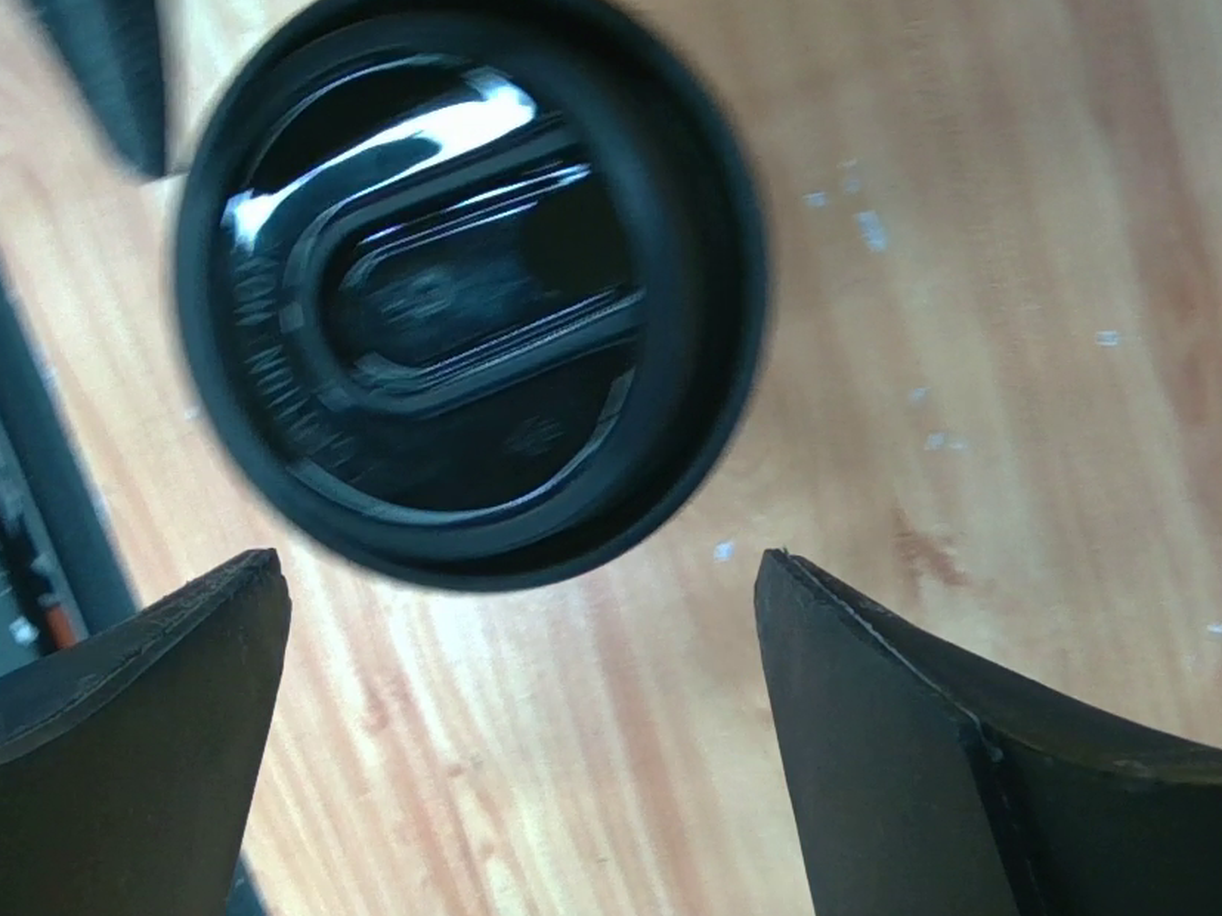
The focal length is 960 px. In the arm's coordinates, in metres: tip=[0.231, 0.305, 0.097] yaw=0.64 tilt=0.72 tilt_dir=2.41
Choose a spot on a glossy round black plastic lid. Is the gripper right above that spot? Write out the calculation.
Glossy round black plastic lid: pixel (470, 259)
Going straight down, the gripper lands at: (582, 477)
Offset right in the picture ≈ -0.002 m
Offset up in the picture ≈ 0.049 m
Picture right, in the arm's axes = (cos(yaw), sin(yaw)) = (cos(0.64), sin(0.64)) = (0.802, 0.597)
Picture up, in the arm's axes = (-sin(yaw), cos(yaw)) = (-0.597, 0.802)
Move = offset right × picture right + offset up × picture up = -0.002 × (0.802, 0.597) + 0.049 × (-0.597, 0.802) = (-0.031, 0.038) m
New position = tip + move = (0.231, 0.305) + (-0.031, 0.038) = (0.200, 0.343) m
Distance to move = √((-0.031)² + 0.038²) = 0.049 m
Lined up (within 0.02 m)? 0.049 ≥ 0.02, so no
